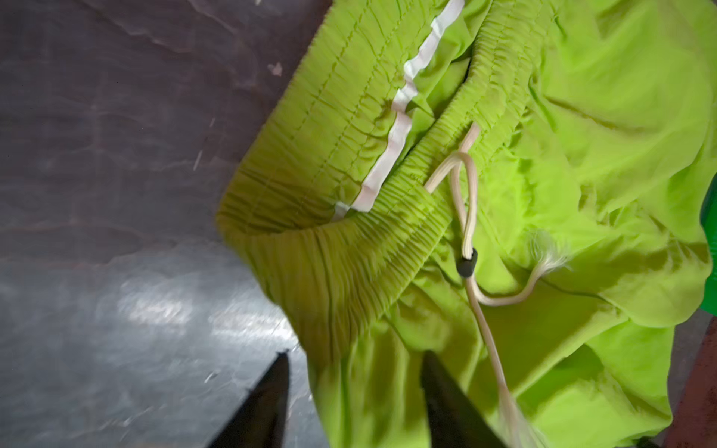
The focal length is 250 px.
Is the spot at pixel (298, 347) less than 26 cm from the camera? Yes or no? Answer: Yes
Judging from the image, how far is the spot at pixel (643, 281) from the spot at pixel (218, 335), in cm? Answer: It comes to 34.1 cm.
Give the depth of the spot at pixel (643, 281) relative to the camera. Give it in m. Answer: Close to 0.223 m.
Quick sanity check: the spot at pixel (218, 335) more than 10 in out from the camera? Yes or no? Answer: No
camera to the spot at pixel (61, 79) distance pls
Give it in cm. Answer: Maybe 9.8 cm.
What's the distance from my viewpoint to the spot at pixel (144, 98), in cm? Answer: The camera is 10.8 cm from the spot at pixel (144, 98).
